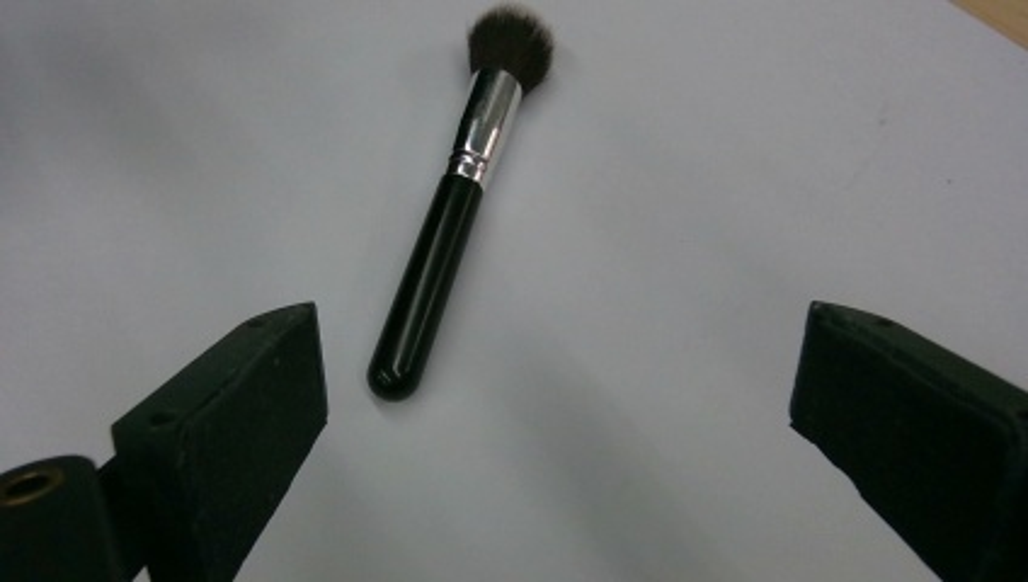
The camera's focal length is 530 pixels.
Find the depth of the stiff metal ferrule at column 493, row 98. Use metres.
I'd estimate 0.200 m.
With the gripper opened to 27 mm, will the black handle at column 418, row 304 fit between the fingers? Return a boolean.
True
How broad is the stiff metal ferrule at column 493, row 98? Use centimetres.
It's about 1.7 cm across.
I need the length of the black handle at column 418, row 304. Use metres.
It comes to about 0.080 m.
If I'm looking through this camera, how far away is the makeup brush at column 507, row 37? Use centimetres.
Close to 20.4 cm.
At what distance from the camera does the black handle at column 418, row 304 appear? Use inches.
I'd say 6.5 in.
